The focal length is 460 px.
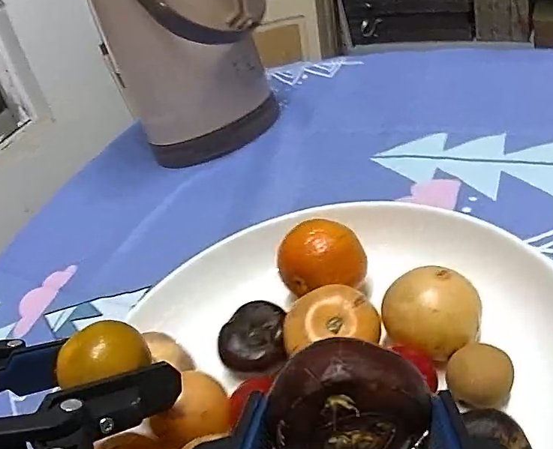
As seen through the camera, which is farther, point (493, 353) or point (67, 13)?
point (67, 13)

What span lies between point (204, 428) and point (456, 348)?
0.12 m

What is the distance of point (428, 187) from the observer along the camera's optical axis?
1.068 ft

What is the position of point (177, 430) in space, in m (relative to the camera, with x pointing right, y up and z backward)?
(-0.045, -0.086, -0.181)

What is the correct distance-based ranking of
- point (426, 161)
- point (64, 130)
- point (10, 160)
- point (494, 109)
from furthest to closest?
point (64, 130) → point (10, 160) → point (494, 109) → point (426, 161)

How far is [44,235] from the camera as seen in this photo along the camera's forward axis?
0.48 meters

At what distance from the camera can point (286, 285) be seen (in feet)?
0.80

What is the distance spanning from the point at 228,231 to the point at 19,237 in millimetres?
310

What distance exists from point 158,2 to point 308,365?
383 millimetres

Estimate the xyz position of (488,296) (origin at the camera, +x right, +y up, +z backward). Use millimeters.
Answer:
(104, -34, -209)

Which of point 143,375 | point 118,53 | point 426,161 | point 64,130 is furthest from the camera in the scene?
point 64,130

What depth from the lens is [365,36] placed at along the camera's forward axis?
4.401ft

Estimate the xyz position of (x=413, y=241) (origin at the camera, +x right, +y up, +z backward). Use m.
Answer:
(0.075, -0.009, -0.246)

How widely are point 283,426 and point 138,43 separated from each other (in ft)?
1.38

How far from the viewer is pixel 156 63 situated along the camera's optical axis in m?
0.43

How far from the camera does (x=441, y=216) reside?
23.7 cm

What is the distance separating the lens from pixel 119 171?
1.810 feet

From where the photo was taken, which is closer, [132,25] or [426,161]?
[426,161]

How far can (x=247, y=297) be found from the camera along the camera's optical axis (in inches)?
10.63

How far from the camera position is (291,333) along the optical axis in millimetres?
202

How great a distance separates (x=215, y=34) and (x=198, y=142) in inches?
4.69

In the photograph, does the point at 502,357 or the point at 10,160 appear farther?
the point at 10,160

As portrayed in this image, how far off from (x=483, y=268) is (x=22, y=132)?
1.44 m
